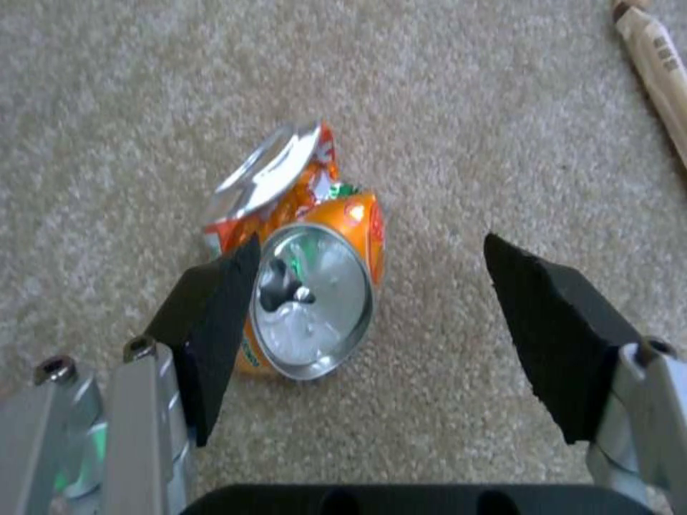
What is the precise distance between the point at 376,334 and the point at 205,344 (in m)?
0.10

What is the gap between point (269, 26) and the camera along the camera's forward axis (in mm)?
234

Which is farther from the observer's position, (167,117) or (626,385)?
(167,117)

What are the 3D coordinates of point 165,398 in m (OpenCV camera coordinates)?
(-0.039, 0.023, 0.075)

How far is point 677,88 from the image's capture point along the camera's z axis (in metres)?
0.20

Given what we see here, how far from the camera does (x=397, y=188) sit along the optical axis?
0.634ft

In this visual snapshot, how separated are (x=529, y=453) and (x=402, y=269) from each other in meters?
0.09

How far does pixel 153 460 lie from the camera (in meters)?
0.06

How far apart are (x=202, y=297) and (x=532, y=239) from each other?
0.544ft

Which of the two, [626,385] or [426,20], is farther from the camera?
[426,20]

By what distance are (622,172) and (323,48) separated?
187 mm

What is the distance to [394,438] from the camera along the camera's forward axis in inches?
6.18

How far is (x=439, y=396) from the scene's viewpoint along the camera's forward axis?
0.530 ft

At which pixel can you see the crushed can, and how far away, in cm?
[300, 265], 14.5 cm

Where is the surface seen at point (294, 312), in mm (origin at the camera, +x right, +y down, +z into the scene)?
(-21, 18, 147)

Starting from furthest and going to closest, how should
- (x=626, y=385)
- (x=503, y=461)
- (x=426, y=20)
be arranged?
(x=426, y=20)
(x=503, y=461)
(x=626, y=385)

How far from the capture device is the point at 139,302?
172 mm

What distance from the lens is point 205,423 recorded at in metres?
0.09
